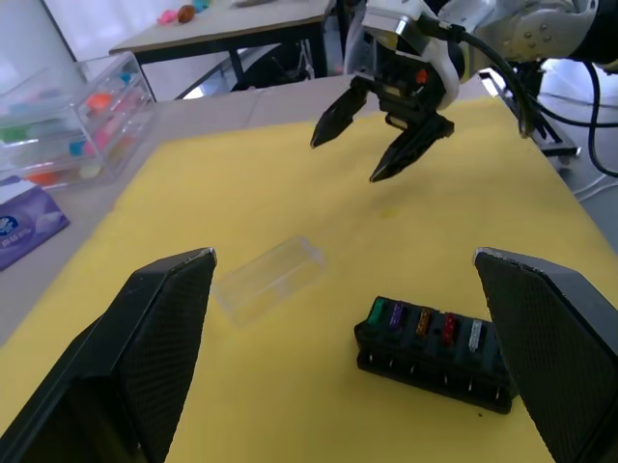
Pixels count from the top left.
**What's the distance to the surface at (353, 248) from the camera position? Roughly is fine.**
Around 33 cm

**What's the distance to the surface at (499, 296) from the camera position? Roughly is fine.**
Around 9 cm

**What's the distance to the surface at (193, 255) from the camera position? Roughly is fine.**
Around 9 cm

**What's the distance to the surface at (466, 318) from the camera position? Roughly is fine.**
Around 23 cm

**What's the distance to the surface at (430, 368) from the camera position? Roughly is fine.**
Around 23 cm

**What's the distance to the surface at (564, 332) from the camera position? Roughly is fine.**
Around 7 cm

